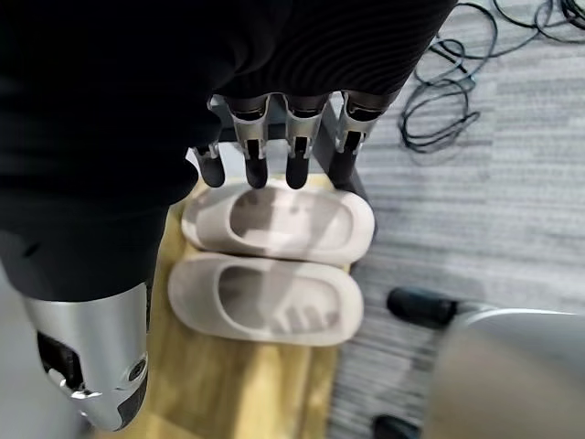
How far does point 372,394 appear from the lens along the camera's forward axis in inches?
23.66

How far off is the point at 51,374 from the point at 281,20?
0.336 feet

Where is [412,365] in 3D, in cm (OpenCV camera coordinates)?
(27.1, 26.7, 58.7)

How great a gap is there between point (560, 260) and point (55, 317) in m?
0.754

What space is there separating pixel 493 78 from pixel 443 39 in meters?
0.163

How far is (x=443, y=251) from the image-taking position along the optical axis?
613 millimetres

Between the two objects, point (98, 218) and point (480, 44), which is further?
point (480, 44)

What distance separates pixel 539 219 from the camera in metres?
0.568

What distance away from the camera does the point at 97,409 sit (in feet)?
0.296

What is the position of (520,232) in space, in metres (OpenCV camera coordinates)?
(0.480, -0.001, 0.574)

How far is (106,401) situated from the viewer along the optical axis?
0.295 ft

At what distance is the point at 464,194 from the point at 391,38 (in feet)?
2.205

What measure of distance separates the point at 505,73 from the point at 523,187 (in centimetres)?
27.1

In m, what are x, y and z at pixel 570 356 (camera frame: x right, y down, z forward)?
(0.184, 0.078, 0.179)

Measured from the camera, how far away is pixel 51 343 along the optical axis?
0.073 m

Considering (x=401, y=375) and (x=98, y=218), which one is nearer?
(x=98, y=218)

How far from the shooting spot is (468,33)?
694 mm

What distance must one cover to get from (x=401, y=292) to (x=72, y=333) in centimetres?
62.2

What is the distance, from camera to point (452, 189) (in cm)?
63.3

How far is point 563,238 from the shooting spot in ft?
1.796

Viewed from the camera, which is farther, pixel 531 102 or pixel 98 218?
pixel 531 102
